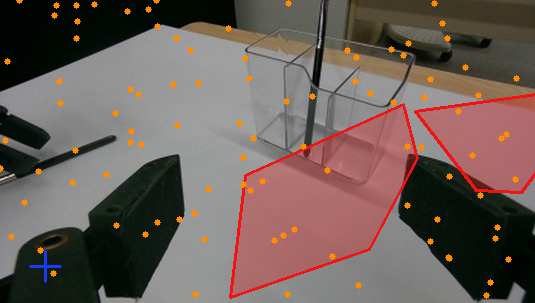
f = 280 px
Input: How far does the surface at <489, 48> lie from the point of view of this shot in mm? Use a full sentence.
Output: Looking through the camera, the surface at <489, 48> is about 1655 millimeters away.
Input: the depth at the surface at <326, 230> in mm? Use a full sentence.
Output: The surface at <326, 230> has a depth from the camera of 219 millimeters.
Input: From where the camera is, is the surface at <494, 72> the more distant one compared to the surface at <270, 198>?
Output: yes
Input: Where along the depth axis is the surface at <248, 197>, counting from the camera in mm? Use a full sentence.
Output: The camera is separated from the surface at <248, 197> by 248 millimeters.
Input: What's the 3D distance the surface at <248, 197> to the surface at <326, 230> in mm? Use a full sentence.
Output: The vector from the surface at <248, 197> to the surface at <326, 230> has a length of 73 millimeters.
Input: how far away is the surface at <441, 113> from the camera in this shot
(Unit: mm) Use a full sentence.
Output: The camera sees the surface at <441, 113> at a depth of 317 millimeters.
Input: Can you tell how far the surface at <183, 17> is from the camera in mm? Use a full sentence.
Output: The distance between the lens and the surface at <183, 17> is 1412 millimeters.
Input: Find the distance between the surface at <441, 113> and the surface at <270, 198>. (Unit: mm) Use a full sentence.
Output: In the real scene, the surface at <441, 113> and the surface at <270, 198> are separated by 230 millimeters, point to point.
